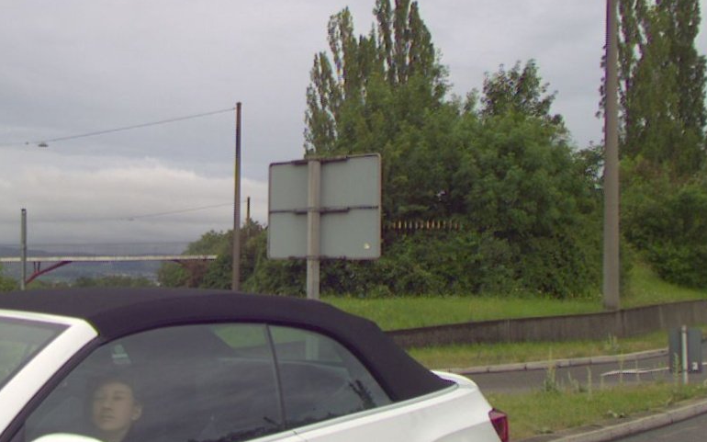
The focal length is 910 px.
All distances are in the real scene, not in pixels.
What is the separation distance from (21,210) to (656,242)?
40.7m

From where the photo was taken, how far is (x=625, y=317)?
99.7ft

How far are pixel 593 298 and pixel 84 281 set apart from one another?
106 feet

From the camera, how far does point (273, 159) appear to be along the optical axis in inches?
587

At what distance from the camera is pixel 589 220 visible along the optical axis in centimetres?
3653

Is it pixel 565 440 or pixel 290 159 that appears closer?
pixel 565 440

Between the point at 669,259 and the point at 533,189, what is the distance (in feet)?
58.9

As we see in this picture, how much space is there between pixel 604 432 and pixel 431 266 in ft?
77.6

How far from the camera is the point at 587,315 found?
28.1m

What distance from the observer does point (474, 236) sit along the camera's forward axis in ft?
114

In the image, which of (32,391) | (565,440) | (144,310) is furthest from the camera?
(565,440)

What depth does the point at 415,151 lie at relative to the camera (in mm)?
34557

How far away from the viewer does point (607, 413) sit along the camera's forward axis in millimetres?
11676

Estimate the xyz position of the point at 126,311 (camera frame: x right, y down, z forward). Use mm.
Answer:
(-627, 236, 2464)

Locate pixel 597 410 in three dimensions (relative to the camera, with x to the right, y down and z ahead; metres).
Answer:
(2.96, 2.31, 12.26)

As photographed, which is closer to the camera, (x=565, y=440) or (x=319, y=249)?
(x=565, y=440)

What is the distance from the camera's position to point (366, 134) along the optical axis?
35.9 meters

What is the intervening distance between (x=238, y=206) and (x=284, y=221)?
28244mm

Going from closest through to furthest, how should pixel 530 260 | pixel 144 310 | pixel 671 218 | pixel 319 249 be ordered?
pixel 144 310
pixel 319 249
pixel 530 260
pixel 671 218

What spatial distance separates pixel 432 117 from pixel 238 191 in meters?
10.4

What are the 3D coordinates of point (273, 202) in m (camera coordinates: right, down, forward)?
(-1.31, -0.29, 14.91)

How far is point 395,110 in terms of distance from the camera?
39.6m

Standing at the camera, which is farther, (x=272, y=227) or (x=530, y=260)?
(x=530, y=260)
